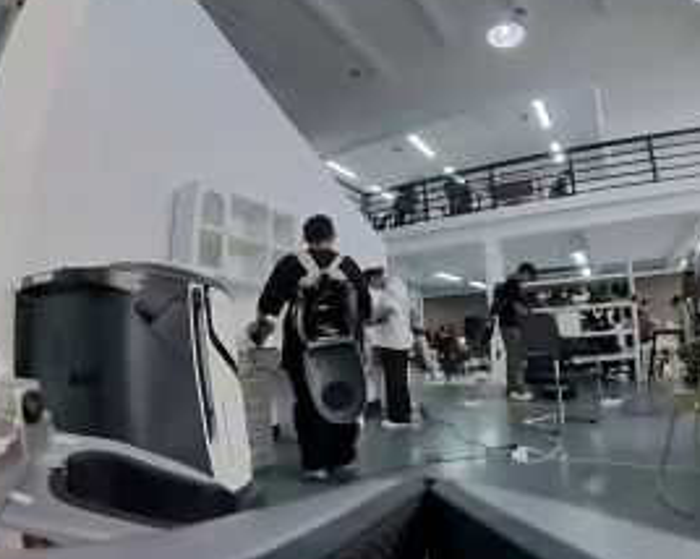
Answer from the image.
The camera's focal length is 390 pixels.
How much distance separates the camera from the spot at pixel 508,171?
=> 6059 mm
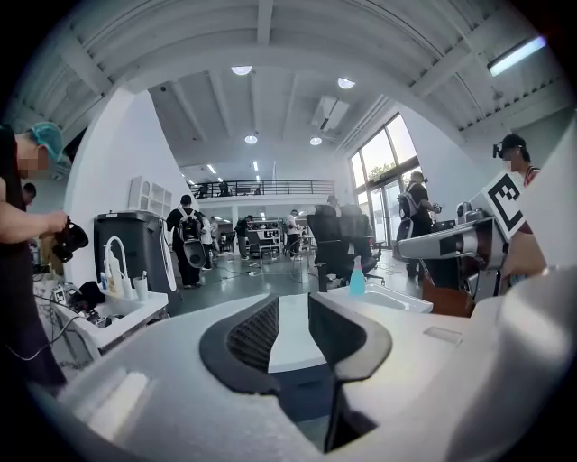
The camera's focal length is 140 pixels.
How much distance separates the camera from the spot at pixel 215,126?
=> 4784 mm
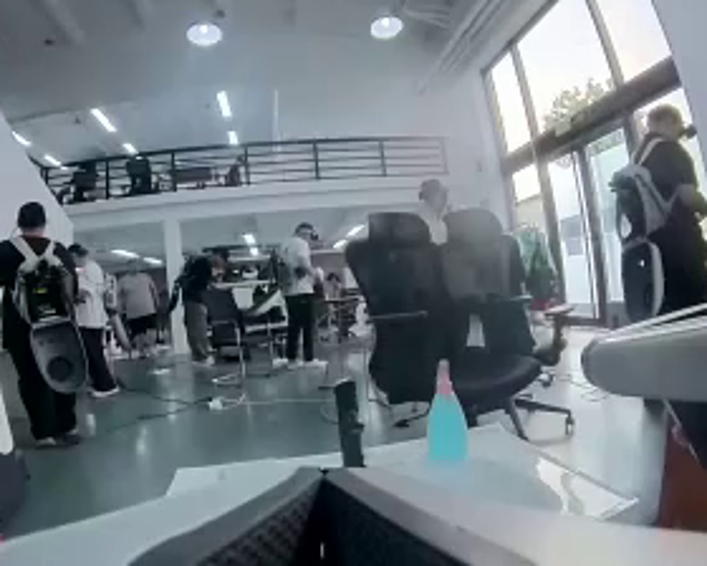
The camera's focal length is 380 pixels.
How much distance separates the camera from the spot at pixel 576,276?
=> 4838 mm
